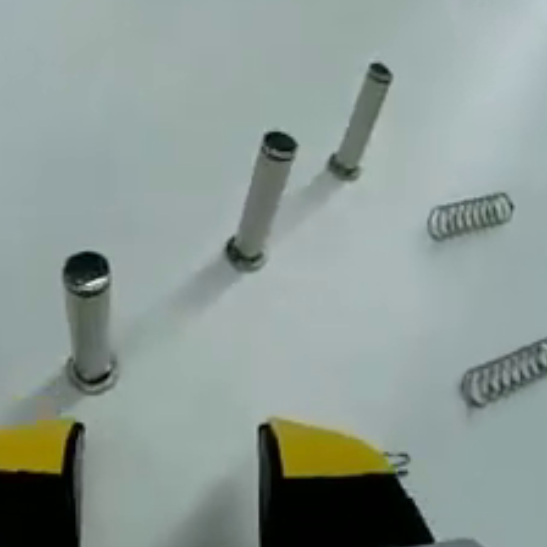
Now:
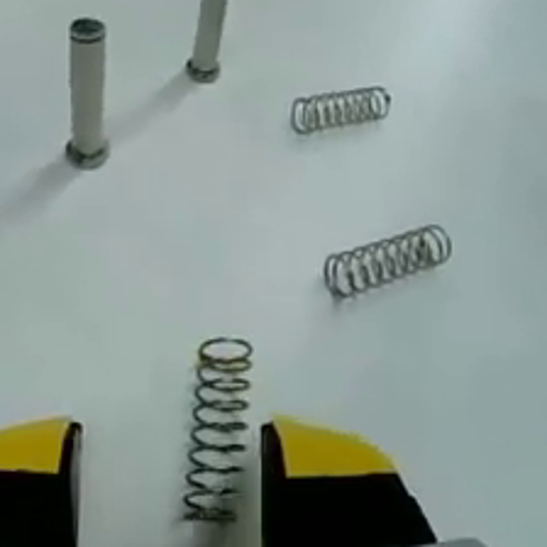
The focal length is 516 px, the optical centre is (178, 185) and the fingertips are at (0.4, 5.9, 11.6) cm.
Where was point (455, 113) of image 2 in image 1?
out of view
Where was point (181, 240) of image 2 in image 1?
[339, 350]
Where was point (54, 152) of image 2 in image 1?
[212, 252]
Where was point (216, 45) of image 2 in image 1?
[362, 144]
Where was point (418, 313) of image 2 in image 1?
[536, 421]
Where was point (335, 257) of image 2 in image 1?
[472, 371]
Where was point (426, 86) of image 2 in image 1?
[534, 185]
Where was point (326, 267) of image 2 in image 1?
[463, 379]
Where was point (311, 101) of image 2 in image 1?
[447, 208]
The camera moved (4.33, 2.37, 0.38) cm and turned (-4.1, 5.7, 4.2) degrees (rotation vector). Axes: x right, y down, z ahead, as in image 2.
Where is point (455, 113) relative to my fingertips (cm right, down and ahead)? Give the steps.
Match in image 1: out of view, so can't triangulate
Depth ≈ 25.5 cm
Right of the camera ≈ 15.4 cm
Down from the camera ≈ -4.0 cm
From the fingertips = (right, down, depth) - fingertips = (15.4, -4.0, 25.5) - (0.4, 5.9, 11.6) = (15.0, -9.9, 13.9) cm
Would the fingertips close on that exact spot? no
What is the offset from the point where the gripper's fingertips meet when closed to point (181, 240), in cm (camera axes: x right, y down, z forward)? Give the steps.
Match in image 1: (339, 350)
Lens distortion: too large to triangulate
Depth ≈ 17.8 cm
Right of the camera = (x - centre x) × depth / focal length = (181 - 178) × 17.8 / 516 = 0.1 cm
Down from the camera = (y - centre y) × depth / focal length = (240 - 185) × 17.8 / 516 = 1.9 cm
From the fingertips = (right, down, depth) - fingertips = (0.1, 1.9, 17.8) - (0.4, 5.9, 11.6) = (-0.3, -4.0, 6.2) cm
Would the fingertips close on that exact spot? no
